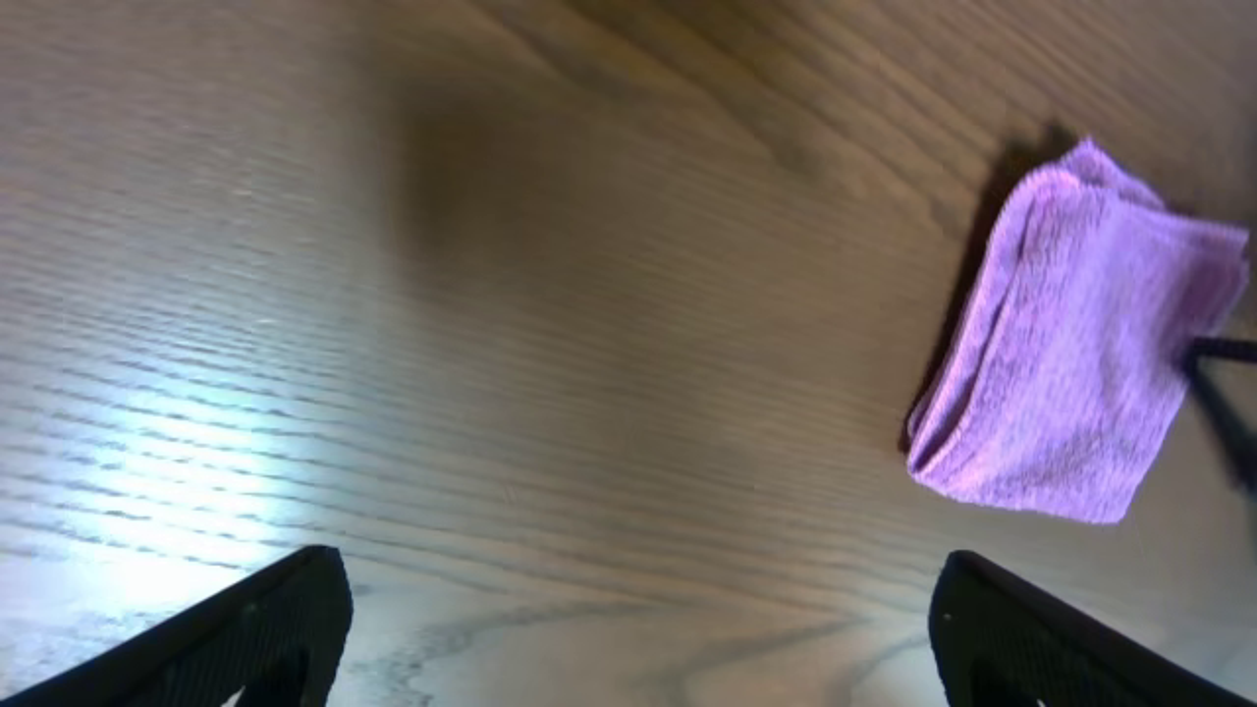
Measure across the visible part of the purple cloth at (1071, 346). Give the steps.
Actual size ≈ 16.3 cm
Opposite edges: (988, 505), (1153, 192)
Size in the image = sqrt((1153 - 988)^2 + (505 - 192)^2) = 354 px
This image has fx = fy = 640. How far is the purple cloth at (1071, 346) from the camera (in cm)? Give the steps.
Distance = focal length * actual size / size in the image = 640 * 16.3 / 354 = 29.5 cm
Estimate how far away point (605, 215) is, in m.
0.218
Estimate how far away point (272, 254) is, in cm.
18.5
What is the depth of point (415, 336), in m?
0.205
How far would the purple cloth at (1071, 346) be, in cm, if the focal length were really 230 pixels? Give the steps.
Distance = focal length * actual size / size in the image = 230 * 16.3 / 354 = 10.6 cm
